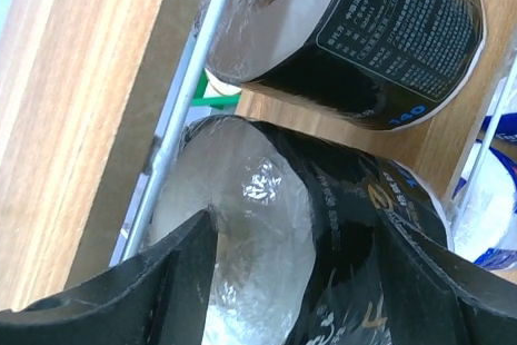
Input: So how far away from us is the dark-wrapped paper towel roll at pixel 295,198 in this picture? I need it in millimeters. Answer in JSON.
Output: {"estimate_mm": 132}
